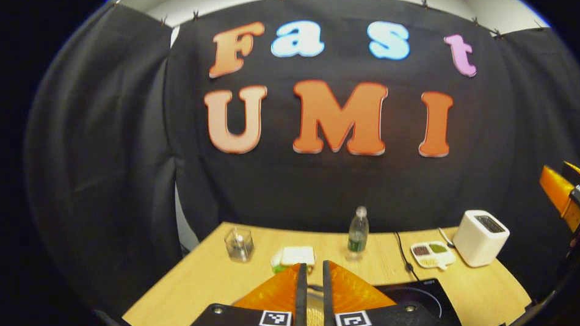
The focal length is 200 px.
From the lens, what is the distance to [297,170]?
731 mm

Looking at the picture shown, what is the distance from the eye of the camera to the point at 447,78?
1.678ft

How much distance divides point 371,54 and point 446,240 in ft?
2.76

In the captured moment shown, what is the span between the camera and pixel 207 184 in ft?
2.87

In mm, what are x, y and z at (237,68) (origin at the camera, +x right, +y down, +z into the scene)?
(-227, -434, 684)

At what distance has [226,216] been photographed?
870mm

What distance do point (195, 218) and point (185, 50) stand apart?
3.183 ft

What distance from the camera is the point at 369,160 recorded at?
671 mm

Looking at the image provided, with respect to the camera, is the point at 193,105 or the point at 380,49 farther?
the point at 193,105

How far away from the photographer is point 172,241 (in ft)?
2.55

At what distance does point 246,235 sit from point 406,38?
103.9 cm

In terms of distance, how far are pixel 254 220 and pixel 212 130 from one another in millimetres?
484

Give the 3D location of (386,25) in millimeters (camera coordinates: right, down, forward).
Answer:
(355, -626, 505)

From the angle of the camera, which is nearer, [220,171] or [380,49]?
[380,49]

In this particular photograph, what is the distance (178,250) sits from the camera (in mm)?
820

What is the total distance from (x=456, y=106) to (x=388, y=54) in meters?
0.37

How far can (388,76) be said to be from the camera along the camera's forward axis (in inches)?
22.36

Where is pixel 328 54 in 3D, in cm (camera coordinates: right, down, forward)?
(12.7, -45.5, 59.4)

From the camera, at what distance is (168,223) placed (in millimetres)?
760

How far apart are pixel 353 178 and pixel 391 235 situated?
0.990 feet
